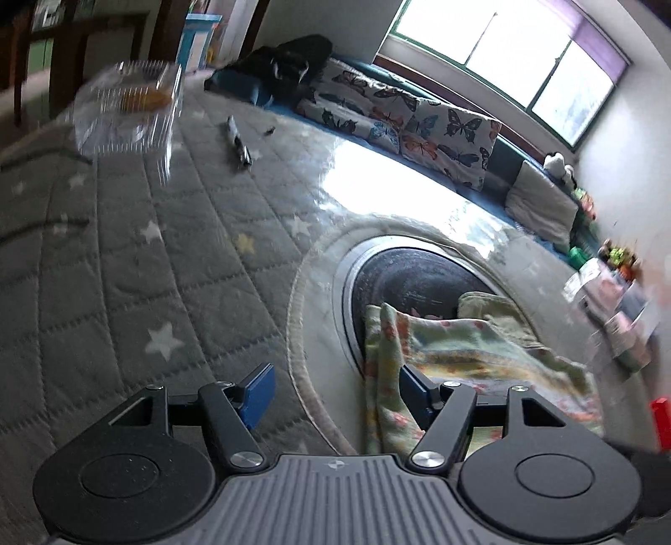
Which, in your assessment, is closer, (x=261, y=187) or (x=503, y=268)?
(x=261, y=187)

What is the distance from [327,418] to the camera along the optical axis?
175 millimetres

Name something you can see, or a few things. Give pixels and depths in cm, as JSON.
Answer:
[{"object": "dark round inset", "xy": [415, 277], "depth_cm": 30.3}]

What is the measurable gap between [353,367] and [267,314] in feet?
0.225

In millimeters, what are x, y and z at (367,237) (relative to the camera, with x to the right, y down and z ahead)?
(31, -58, 313)

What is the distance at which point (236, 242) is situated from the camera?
9.36 inches

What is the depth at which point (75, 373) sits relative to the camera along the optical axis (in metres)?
0.126

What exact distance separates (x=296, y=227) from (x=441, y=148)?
5.511 ft

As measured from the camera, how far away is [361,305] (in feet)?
0.817

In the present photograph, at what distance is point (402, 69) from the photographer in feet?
5.610

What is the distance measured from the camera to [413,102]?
1498mm

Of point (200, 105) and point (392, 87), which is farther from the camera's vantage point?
point (392, 87)

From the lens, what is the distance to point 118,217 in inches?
8.04

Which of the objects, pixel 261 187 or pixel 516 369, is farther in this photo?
pixel 261 187

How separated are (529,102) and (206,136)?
293.3cm

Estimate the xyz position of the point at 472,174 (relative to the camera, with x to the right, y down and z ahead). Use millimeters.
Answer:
(821, -726, 1670)

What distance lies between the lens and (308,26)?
1385 millimetres

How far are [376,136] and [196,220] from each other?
4.907 feet
